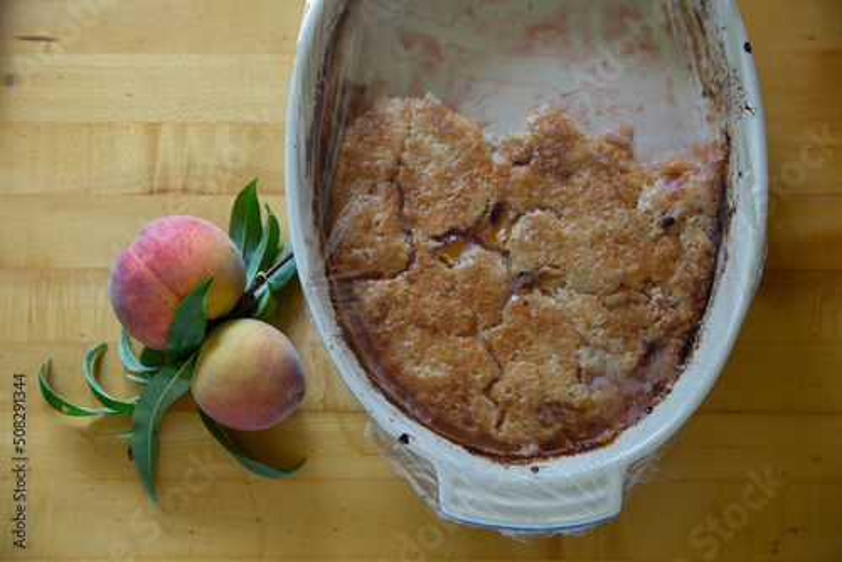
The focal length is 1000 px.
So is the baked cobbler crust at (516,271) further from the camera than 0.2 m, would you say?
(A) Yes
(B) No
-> (A) Yes
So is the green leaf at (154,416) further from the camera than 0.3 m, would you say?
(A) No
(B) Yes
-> (B) Yes
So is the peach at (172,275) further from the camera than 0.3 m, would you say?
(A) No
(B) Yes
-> (B) Yes
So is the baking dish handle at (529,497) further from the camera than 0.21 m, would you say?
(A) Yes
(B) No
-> (A) Yes
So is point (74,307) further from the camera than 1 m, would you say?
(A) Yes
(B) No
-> (B) No
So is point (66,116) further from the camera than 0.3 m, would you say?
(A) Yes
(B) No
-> (A) Yes
